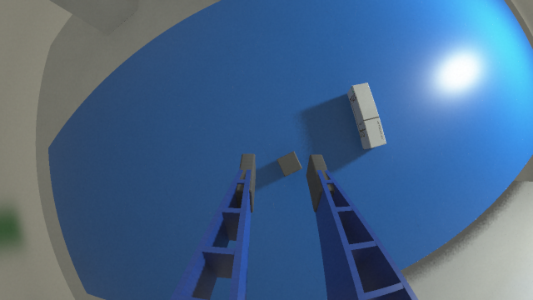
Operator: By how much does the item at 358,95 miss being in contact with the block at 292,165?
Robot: about 0.08m
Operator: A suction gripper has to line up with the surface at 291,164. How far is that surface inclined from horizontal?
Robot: about 0 degrees
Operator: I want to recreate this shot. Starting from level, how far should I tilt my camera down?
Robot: about 80 degrees
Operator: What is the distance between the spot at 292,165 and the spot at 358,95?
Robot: about 0.12m
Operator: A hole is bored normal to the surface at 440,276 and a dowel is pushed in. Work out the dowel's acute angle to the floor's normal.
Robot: about 90 degrees
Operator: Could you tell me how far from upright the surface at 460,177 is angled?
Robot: about 90 degrees
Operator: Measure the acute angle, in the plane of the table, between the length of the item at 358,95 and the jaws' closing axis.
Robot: about 76 degrees
